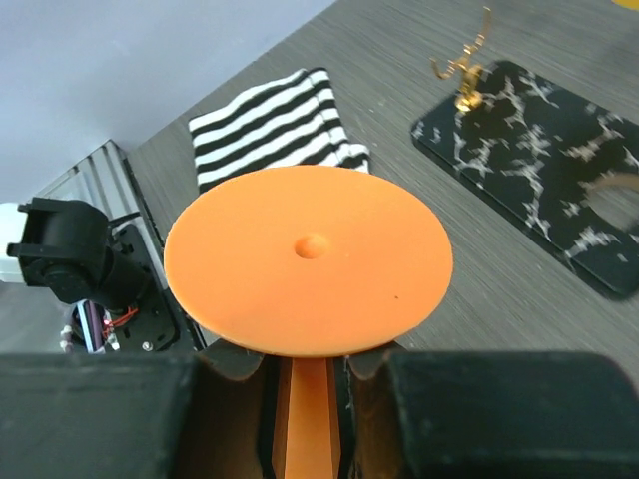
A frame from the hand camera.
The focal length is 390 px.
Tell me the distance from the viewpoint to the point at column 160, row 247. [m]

0.510 m

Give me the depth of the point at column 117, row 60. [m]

0.586 m

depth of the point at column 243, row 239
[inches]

4.1 in

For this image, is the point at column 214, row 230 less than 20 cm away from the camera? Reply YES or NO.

YES

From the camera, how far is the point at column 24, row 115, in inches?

22.6 in

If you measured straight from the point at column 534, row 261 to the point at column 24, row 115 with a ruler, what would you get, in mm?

696 mm

